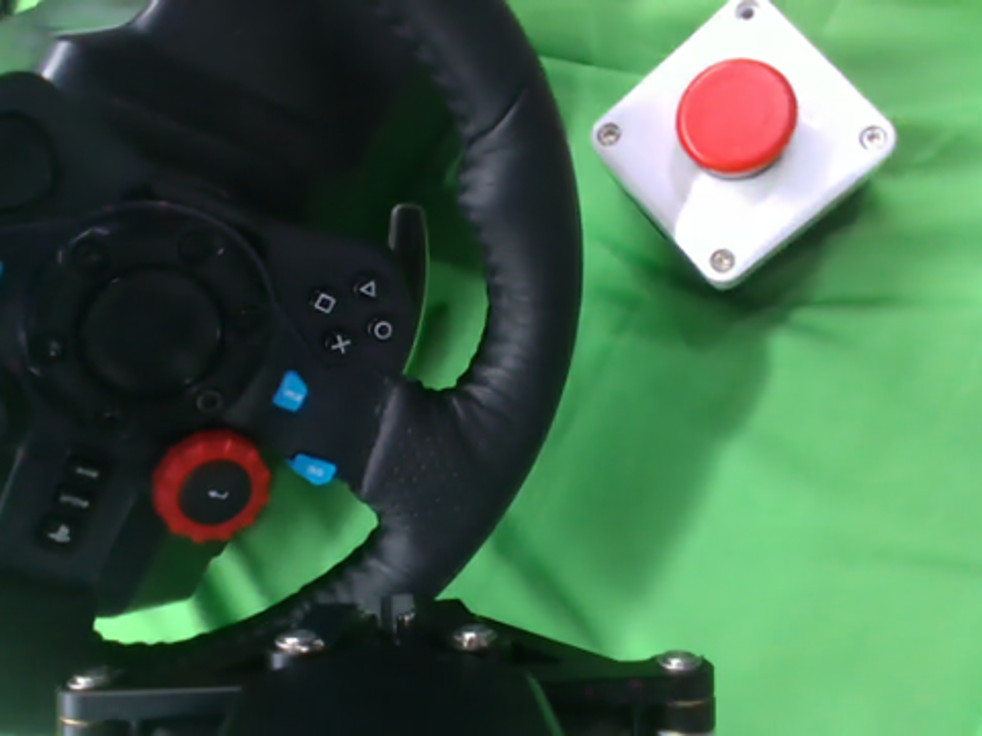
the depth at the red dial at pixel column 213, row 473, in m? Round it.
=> 0.28 meters
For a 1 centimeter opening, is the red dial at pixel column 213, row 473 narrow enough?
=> No
